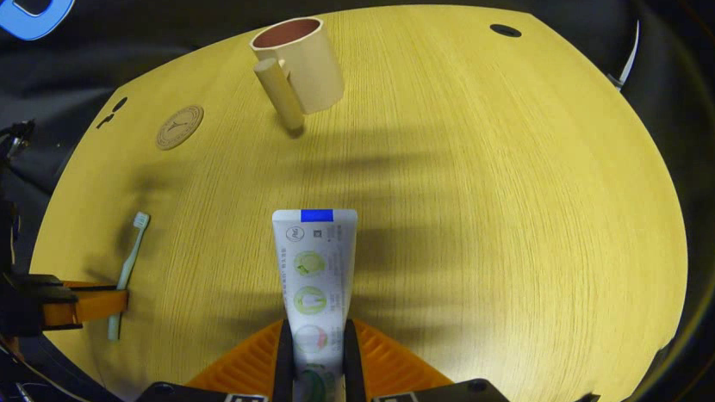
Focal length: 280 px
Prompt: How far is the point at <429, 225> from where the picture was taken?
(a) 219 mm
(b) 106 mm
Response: a

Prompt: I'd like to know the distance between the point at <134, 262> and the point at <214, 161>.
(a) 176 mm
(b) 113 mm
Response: a

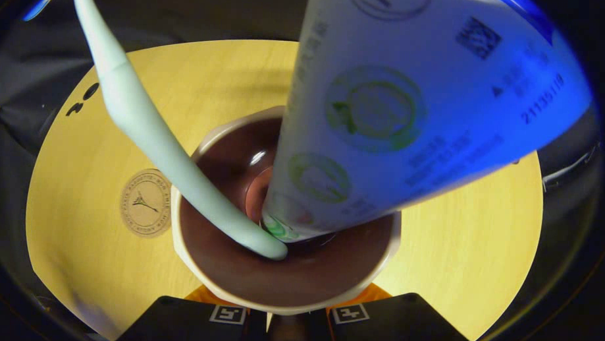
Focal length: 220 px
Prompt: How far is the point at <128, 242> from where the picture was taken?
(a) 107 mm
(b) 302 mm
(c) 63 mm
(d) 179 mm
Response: d

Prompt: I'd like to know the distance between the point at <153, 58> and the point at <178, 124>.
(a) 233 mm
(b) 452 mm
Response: a

